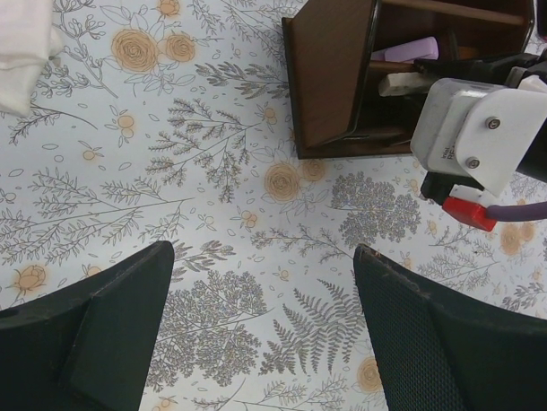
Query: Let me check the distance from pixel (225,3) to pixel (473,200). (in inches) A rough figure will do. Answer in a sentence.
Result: The real-world distance between pixel (225,3) and pixel (473,200) is approximately 12 in.
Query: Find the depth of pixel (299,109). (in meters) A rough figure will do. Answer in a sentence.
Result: Pixel (299,109) has a depth from the camera of 0.36 m.
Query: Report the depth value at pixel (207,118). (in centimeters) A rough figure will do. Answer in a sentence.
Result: Measured from the camera, pixel (207,118) is 33 cm away.
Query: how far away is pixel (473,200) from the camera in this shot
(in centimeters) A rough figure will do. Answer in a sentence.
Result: Pixel (473,200) sits 18 cm from the camera.
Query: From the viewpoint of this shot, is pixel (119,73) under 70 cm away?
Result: yes
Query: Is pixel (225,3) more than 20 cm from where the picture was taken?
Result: yes
